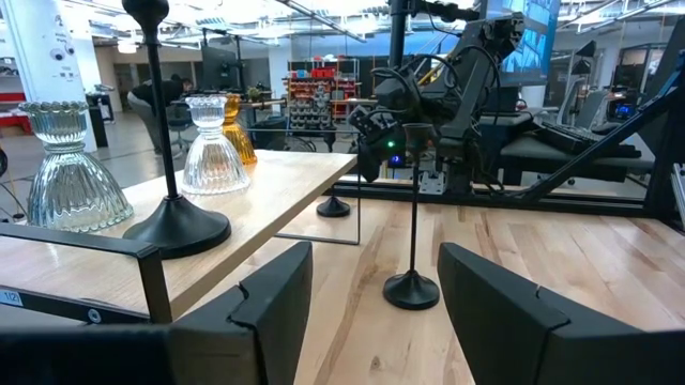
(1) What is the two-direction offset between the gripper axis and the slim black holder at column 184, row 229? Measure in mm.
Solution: Left: 124 mm and down: 50 mm.
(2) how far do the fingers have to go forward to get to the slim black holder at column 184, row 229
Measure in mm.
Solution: ~123 mm.
